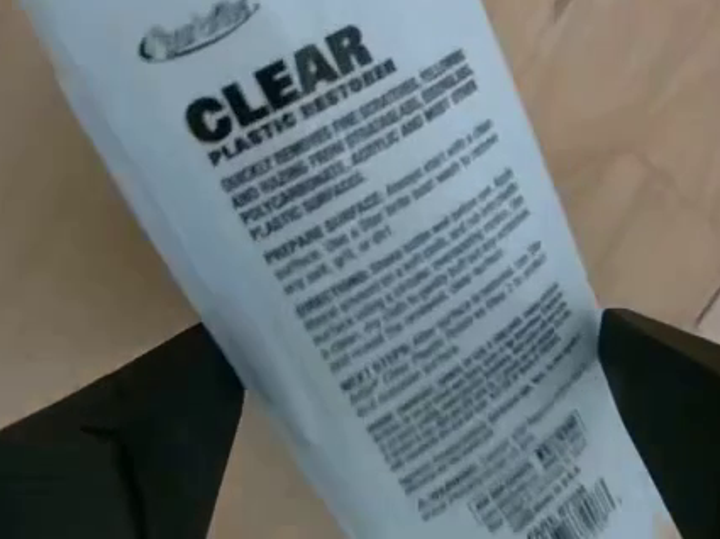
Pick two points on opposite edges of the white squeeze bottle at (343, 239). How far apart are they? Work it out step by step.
Actual span ≈ 6.1 cm
Edge pixels: (189, 301), (542, 160)
Apparent span = √((542 - 189)² + (301 - 160)²) = 380 px
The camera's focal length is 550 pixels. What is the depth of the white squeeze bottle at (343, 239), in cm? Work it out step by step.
Distance = focal length × actual span / apparent span = 550 × 6.1 / 380 = 8.8 cm
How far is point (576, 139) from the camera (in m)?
0.119
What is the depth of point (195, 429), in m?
0.080
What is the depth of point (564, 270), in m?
0.099
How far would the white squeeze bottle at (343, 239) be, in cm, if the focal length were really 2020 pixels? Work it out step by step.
Distance = focal length × actual span / apparent span = 2020 × 6.1 / 380 = 32.4 cm
